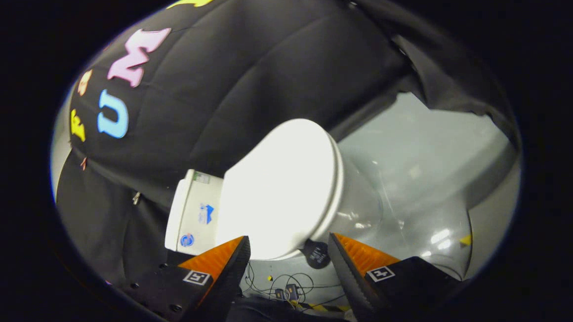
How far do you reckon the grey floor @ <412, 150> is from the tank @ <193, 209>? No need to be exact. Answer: roughly 85 centimetres
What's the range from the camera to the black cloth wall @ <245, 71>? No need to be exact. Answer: roughly 51 centimetres
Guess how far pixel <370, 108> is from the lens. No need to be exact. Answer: roughly 67 centimetres
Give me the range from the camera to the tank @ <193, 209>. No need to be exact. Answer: roughly 48 centimetres
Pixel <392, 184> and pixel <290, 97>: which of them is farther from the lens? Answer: pixel <290, 97>
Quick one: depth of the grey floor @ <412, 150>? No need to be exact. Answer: roughly 49 centimetres
